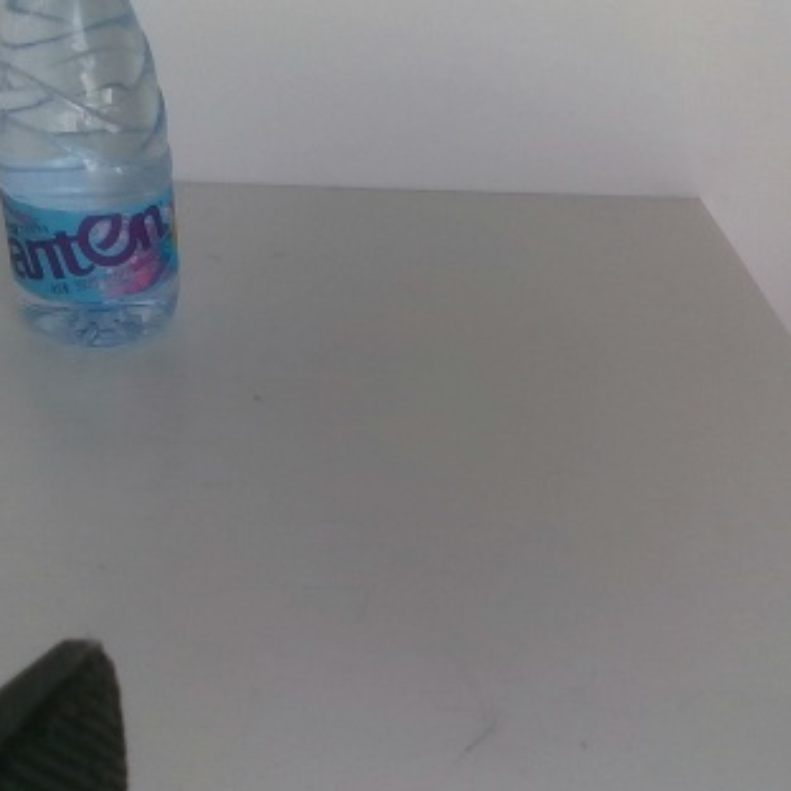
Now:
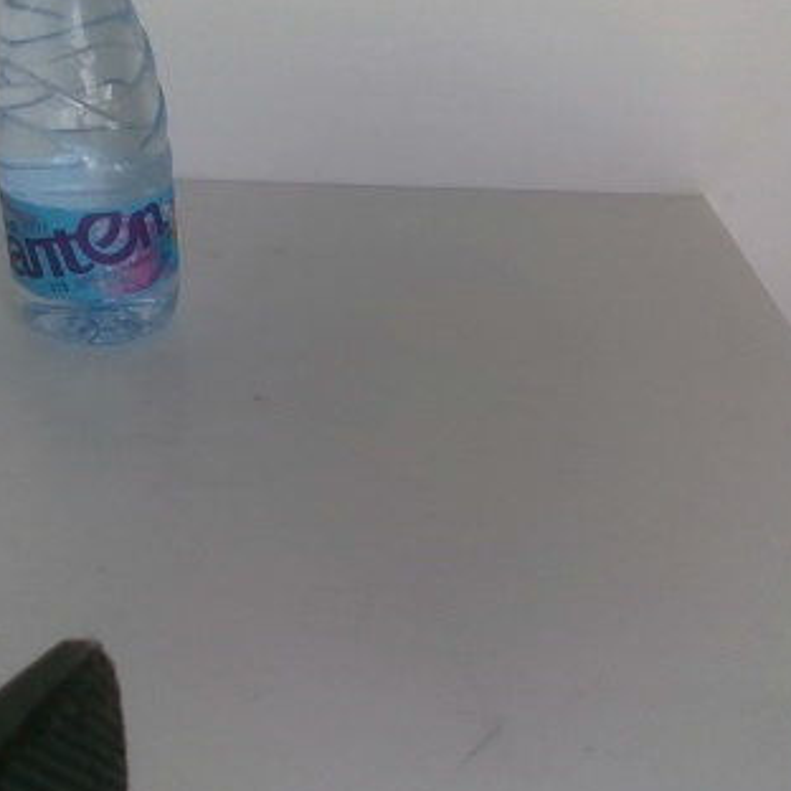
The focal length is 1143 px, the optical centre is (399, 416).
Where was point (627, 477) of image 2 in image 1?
[624, 478]
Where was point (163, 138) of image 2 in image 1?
[163, 141]
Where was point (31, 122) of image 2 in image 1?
[32, 126]
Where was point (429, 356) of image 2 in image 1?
[428, 358]
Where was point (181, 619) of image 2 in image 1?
[181, 619]
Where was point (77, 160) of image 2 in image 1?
[78, 163]
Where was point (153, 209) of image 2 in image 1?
[153, 211]
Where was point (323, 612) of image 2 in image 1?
[322, 611]
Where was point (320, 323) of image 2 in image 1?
[319, 325]
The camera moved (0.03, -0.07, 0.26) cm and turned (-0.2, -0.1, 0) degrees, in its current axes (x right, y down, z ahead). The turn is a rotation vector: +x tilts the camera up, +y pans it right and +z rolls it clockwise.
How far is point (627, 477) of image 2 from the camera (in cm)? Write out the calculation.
Match in image 1: (624, 478)
Lens distortion: small
Corrected for the turn = (624, 478) rotated by (0.2, 0.1, 0) degrees = (626, 474)
Parallax in y = 474 − 477 = -3 px, too small to triangulate
Depth by eye ≈ 41.3 cm
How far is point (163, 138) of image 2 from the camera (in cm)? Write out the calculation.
Match in image 1: (163, 141)
Lens distortion: small
Corrected for the turn = (163, 141) rotated by (0.2, 0.1, 0) degrees = (165, 137)
Parallax in x = 165 − 163 = 2 px, too small to triangulate
Depth by eye ≈ 46.1 cm
